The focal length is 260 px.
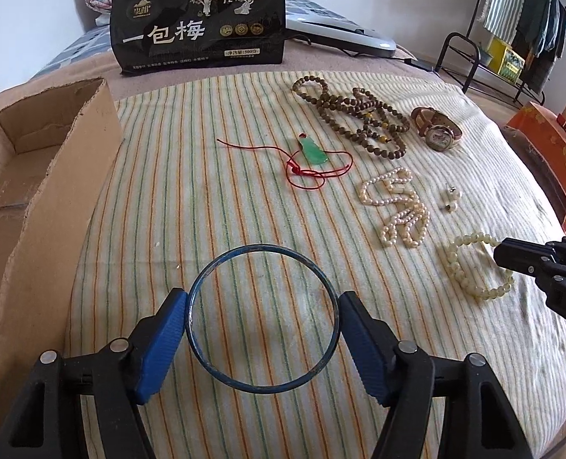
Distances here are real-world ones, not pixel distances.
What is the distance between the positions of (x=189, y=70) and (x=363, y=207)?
0.915 feet

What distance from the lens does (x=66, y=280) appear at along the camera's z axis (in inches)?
4.25

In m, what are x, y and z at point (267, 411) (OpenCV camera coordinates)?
(-0.006, 0.086, 0.102)

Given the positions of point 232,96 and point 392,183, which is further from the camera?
point 232,96

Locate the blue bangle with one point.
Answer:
(263, 318)

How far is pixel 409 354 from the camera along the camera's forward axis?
6.9 cm

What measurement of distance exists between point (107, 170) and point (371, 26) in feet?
6.243

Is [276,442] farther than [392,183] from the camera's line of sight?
No

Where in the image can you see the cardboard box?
(6, 222)

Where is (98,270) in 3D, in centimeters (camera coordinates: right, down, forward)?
(-10.9, 2.5, 12.6)

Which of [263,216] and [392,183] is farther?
[392,183]

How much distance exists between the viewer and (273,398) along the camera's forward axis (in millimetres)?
106

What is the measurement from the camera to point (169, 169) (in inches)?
6.84

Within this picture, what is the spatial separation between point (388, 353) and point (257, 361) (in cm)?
6.8

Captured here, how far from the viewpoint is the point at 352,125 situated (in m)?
0.227

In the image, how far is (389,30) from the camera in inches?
52.48

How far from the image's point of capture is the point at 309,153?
192 millimetres

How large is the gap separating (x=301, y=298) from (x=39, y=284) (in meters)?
0.135

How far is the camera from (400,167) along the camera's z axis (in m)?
0.197

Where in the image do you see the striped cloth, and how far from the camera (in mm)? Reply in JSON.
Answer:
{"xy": [184, 197], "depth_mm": 162}
